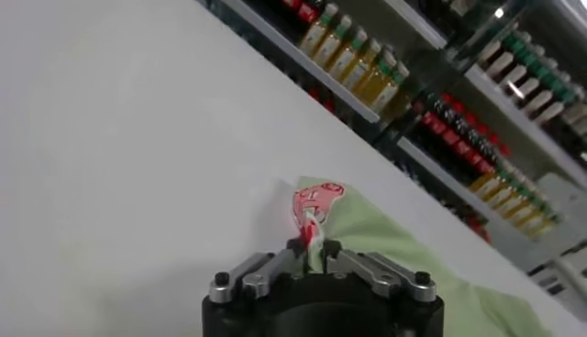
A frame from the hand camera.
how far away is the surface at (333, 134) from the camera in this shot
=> 45.7 centimetres from the camera.
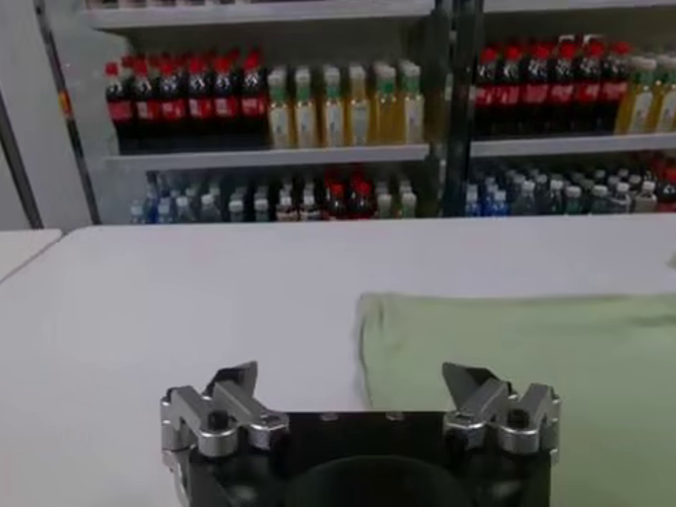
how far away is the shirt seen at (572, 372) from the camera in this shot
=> 32.5 centimetres from the camera.
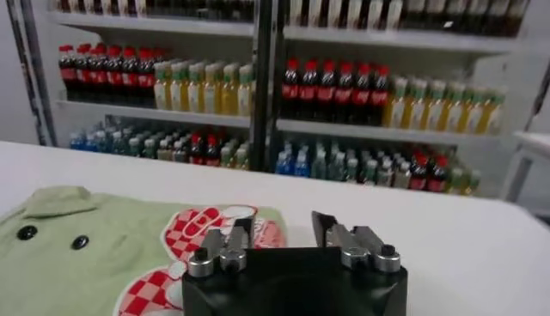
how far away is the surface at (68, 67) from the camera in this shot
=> 121.5 centimetres from the camera.
